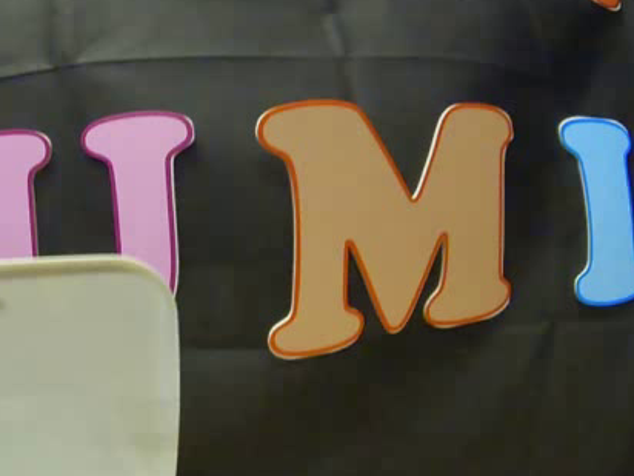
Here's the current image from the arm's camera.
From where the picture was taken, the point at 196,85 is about 51 cm away.
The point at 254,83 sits 52 cm from the camera.
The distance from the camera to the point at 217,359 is 52 cm.
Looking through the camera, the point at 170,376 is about 23 cm away.
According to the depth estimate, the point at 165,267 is 51 cm from the camera.
